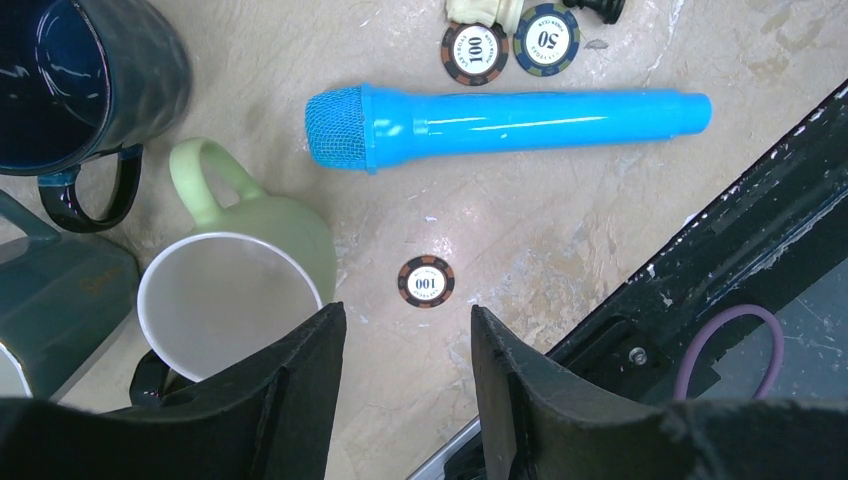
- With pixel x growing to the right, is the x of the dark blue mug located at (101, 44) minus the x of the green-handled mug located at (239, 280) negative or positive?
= negative
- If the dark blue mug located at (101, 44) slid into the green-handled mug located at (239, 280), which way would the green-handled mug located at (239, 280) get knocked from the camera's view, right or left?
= right
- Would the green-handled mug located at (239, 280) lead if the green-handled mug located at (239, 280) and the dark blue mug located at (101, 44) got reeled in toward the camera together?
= no
